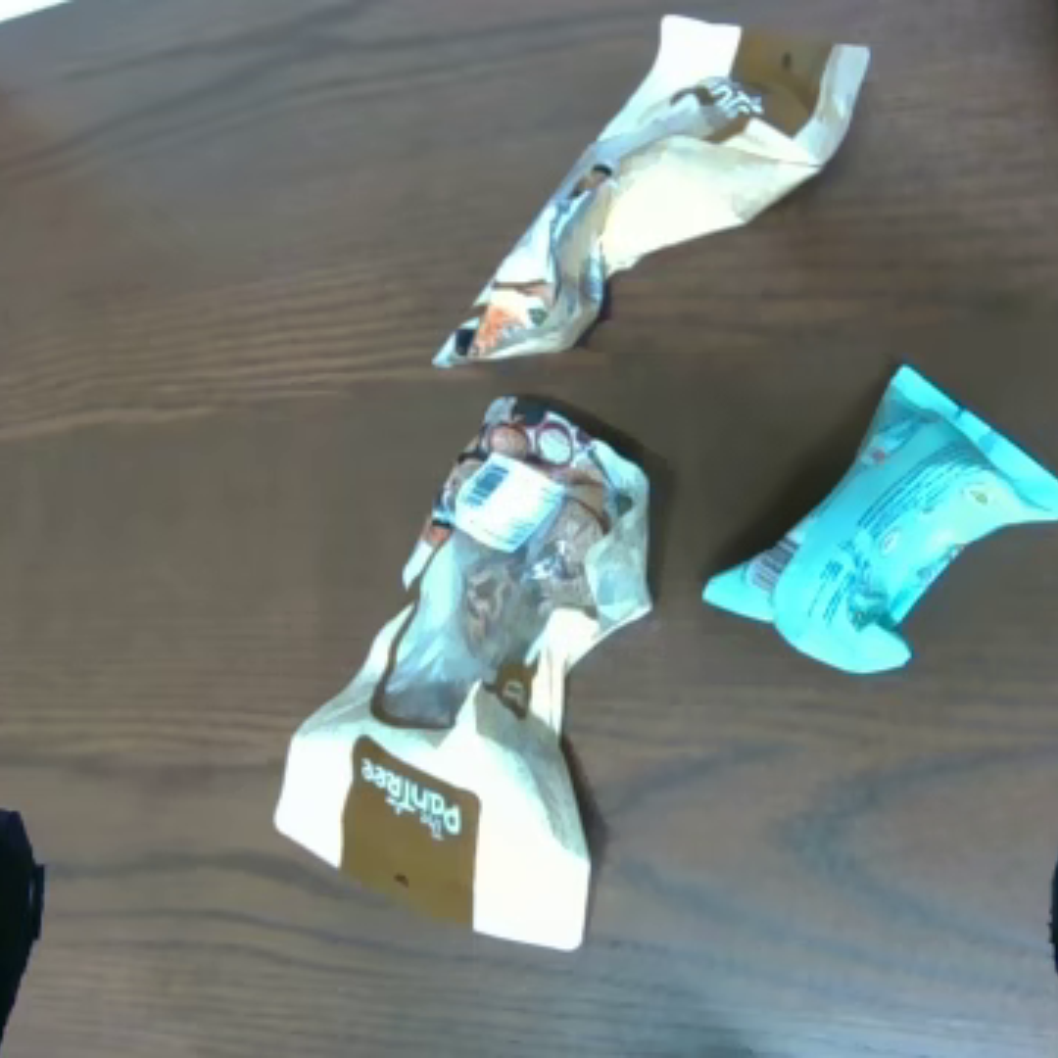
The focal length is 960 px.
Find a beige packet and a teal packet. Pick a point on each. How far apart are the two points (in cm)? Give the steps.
Beige packet: at (430, 794), depth: about 37.6 cm
Teal packet: at (938, 483), depth: about 34.8 cm
Offset in the image plane: about 22.3 cm
Depth offset = 37.6 - 34.8 = 2.8 cm
Distance = sqrt(offset in the image plane^2 + depth offset^2) = sqrt(22.3^2 + 2.8^2) = 22.5 cm
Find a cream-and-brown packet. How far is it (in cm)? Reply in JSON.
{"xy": [724, 133], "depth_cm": 40.6}
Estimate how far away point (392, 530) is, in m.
0.466
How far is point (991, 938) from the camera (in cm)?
33.7
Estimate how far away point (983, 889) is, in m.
0.343
